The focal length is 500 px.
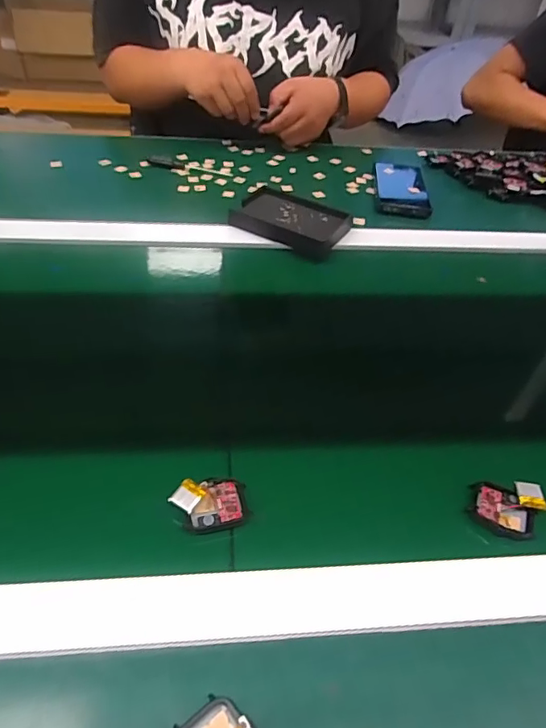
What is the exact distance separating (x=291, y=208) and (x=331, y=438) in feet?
1.101

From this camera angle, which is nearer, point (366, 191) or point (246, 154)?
point (366, 191)

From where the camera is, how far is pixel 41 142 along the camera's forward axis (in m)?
0.789

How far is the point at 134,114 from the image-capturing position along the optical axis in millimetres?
1025

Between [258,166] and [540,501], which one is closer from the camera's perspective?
[540,501]

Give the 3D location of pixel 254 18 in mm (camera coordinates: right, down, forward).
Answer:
(-32, -580, 832)

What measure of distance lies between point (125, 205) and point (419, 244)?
400 millimetres

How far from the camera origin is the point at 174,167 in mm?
753

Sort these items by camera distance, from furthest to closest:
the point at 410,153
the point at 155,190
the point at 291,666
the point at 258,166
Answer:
1. the point at 410,153
2. the point at 258,166
3. the point at 155,190
4. the point at 291,666

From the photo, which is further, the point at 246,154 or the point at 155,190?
the point at 246,154

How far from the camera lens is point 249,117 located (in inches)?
31.68

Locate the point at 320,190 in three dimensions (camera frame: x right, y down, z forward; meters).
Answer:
(0.072, -0.260, 0.744)

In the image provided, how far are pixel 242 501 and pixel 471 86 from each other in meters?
1.160

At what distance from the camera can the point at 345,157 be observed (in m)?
0.856

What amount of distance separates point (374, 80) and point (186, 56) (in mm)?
360

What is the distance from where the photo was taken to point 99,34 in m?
0.902

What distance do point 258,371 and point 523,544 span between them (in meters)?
0.470

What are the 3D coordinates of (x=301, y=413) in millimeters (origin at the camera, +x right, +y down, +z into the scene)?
(44, 76, 757)

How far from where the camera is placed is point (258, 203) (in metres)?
0.656

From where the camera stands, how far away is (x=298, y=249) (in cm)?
61.2

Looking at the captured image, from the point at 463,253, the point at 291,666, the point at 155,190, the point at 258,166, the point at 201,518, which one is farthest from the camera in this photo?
the point at 258,166

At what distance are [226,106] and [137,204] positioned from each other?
23.7 cm

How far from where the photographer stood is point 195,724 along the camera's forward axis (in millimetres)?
264
